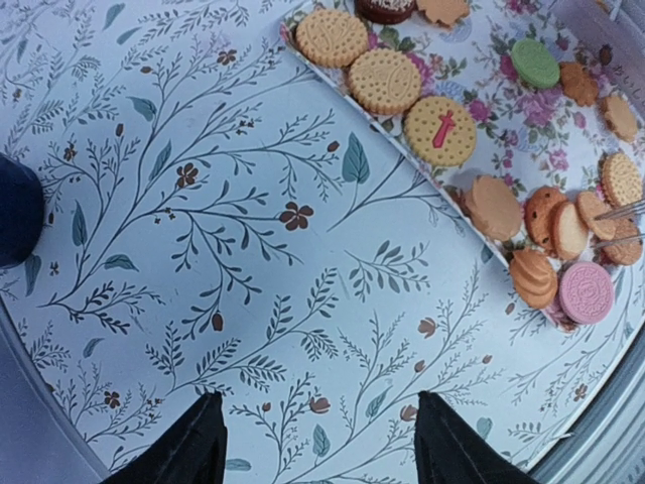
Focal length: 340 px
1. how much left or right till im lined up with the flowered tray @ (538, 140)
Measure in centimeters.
15.7 cm right
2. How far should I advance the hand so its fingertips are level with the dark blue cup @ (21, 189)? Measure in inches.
around 4.3 in
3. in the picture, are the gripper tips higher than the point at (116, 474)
yes
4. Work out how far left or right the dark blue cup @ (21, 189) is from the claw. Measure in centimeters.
20.9 cm left
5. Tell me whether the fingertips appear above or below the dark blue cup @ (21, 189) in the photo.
below
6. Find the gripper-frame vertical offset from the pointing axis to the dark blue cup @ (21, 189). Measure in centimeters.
4.2 cm up
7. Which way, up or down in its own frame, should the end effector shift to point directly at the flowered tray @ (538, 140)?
up
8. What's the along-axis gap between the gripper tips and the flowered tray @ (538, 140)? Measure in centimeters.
around 15.6 cm
